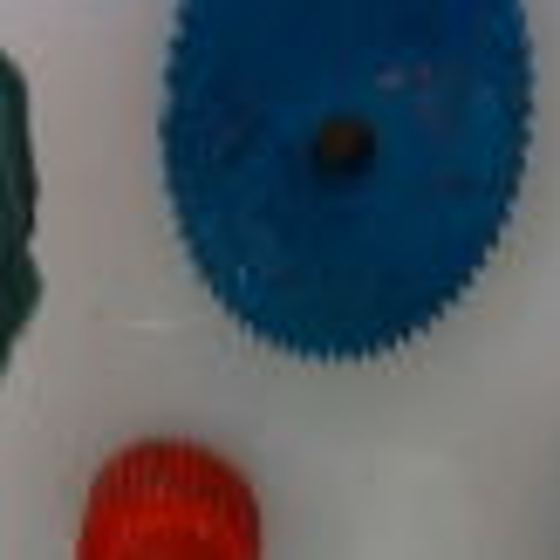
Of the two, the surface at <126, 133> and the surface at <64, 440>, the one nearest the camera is the surface at <126, 133>.
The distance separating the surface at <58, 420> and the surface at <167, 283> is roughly 5 inches.
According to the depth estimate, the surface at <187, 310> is 12 inches from the camera.
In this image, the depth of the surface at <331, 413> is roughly 12 inches.
